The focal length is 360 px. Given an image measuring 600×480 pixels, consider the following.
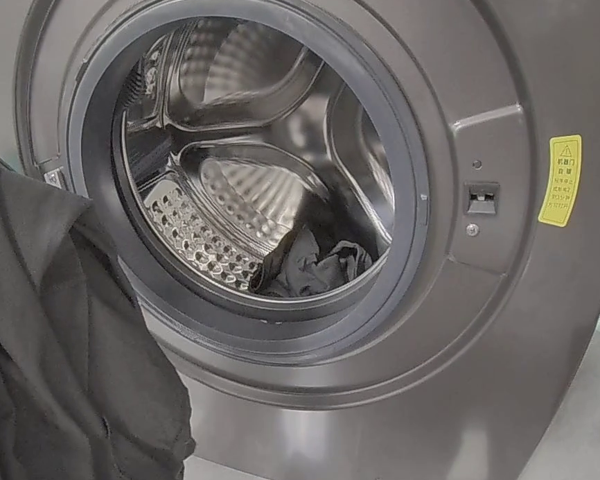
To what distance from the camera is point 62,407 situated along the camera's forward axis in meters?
0.169

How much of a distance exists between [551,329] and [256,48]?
19.55 inches

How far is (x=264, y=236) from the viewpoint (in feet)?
2.136

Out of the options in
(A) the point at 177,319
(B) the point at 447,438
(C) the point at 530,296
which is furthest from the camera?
(A) the point at 177,319

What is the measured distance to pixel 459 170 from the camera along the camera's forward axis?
0.731ft

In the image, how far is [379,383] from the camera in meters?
0.321

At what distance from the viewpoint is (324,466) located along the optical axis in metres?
0.424

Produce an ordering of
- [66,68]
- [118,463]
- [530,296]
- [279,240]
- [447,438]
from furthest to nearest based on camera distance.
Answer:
[279,240], [447,438], [66,68], [530,296], [118,463]

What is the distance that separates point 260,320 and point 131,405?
19.1 cm

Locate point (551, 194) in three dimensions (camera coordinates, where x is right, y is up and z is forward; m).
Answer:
(0.151, 0.034, 0.201)

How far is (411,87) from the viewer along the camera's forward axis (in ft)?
0.693

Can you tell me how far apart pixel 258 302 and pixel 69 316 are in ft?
0.800

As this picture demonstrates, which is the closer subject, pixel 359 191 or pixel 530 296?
pixel 530 296

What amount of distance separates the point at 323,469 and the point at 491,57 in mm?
488

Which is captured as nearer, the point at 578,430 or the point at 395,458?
the point at 395,458

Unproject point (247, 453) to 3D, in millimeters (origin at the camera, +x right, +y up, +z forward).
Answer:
(-74, -318, 473)

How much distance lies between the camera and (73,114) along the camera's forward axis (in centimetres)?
28.2

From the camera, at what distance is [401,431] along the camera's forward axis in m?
0.341

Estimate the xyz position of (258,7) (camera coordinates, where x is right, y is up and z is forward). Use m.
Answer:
(-0.021, 0.143, 0.208)

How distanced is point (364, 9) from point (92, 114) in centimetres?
23.5

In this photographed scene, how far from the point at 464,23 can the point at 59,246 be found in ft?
0.853

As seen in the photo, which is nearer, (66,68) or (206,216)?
(66,68)

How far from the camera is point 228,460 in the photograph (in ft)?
1.676
